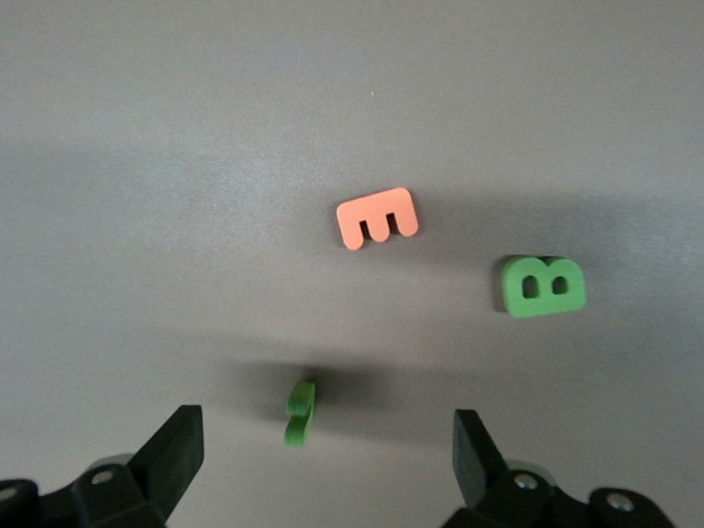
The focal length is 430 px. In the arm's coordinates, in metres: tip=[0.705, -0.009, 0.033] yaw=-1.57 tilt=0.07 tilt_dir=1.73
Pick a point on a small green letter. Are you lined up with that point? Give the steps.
Small green letter: at (298, 414)
Spot straight below the gripper: (338, 395)
Gap right in the picture ≈ -0.014 m
Gap up in the picture ≈ 0.001 m
Picture right, in the arm's axes = (cos(yaw), sin(yaw)) = (cos(-1.57), sin(-1.57)) = (0.001, -1.000)
Picture up, in the arm's axes = (-sin(yaw), cos(yaw)) = (1.000, 0.001)
Move = gap right × picture right + gap up × picture up = -0.014 × (0.001, -1.000) + 0.001 × (1.000, 0.001) = (0.001, 0.014) m
New position = tip + move = (0.705, -0.009) + (0.001, 0.014) = (0.706, 0.005) m
Length of the move = √(0.001² + 0.014²) = 0.014 m
Lined up (within 0.02 m)? 0.014 < 0.02, so yes
